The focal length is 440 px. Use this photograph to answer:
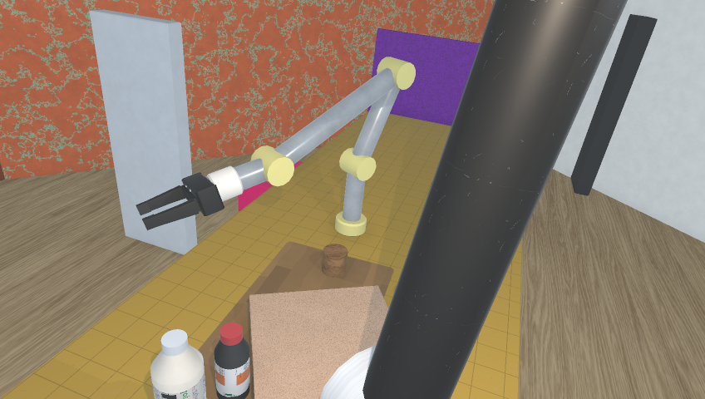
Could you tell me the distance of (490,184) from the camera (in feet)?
1.021

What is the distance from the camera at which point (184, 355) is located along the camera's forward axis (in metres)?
0.546

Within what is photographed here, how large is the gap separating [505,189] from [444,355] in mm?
149

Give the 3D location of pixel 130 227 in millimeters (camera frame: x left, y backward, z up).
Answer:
(1134, -2265, -142)

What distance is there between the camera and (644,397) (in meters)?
1.716

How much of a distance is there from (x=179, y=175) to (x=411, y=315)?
1.851 m

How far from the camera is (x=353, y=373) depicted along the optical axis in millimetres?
442

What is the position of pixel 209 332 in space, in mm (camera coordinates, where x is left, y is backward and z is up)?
(242, -752, -226)

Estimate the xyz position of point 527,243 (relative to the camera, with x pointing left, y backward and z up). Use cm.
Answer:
(-104.8, -265.9, -26.1)

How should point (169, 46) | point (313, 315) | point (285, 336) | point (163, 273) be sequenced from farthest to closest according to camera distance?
point (169, 46) → point (163, 273) → point (313, 315) → point (285, 336)

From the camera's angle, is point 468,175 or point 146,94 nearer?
point 468,175

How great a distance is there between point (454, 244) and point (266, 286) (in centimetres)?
60.9

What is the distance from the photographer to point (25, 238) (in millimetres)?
2203

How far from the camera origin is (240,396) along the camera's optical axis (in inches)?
25.12

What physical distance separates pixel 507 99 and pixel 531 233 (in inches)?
105.65

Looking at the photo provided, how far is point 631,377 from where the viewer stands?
1.799m

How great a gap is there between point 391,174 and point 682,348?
64.49 inches

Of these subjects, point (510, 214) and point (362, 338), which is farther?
point (362, 338)

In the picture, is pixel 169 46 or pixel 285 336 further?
pixel 169 46

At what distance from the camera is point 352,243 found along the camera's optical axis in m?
1.037

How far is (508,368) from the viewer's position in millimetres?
749

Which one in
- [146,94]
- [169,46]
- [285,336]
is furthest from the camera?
[146,94]
